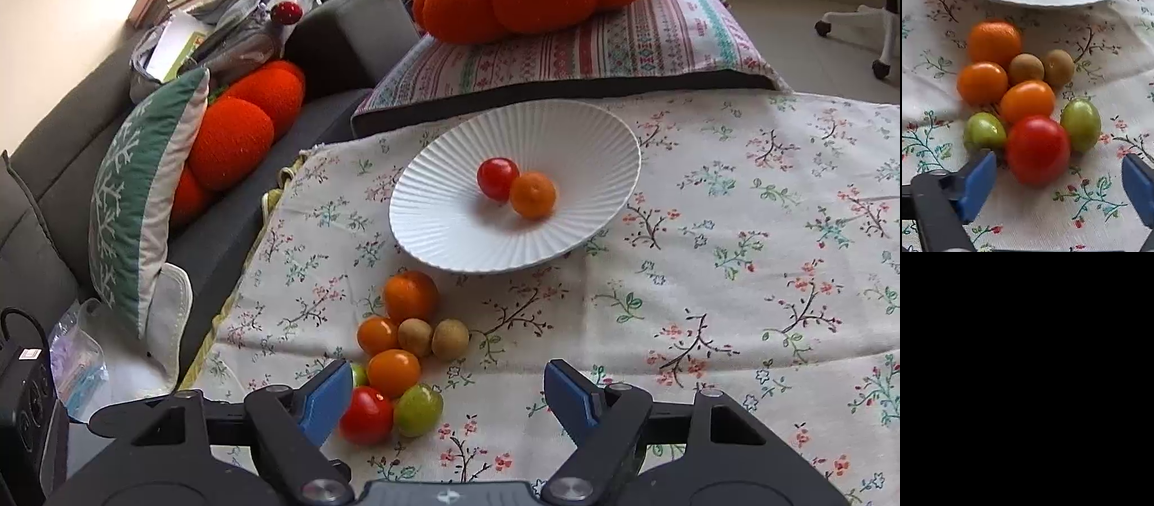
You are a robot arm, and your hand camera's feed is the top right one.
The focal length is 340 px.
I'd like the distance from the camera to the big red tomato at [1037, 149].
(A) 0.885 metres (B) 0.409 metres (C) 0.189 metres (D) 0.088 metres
(C)
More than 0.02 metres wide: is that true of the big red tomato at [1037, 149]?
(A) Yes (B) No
(A)
